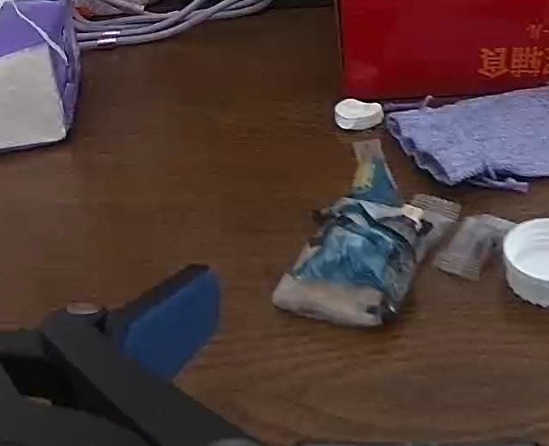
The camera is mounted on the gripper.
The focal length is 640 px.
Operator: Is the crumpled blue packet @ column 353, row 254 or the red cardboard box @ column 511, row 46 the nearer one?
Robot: the crumpled blue packet
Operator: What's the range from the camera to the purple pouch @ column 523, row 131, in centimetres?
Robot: 32.8 cm
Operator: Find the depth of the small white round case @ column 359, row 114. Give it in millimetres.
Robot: 370 mm
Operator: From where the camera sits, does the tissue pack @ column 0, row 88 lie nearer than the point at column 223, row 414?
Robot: no
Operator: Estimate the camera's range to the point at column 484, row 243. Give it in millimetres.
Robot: 261 mm
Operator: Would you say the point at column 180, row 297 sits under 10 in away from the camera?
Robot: yes
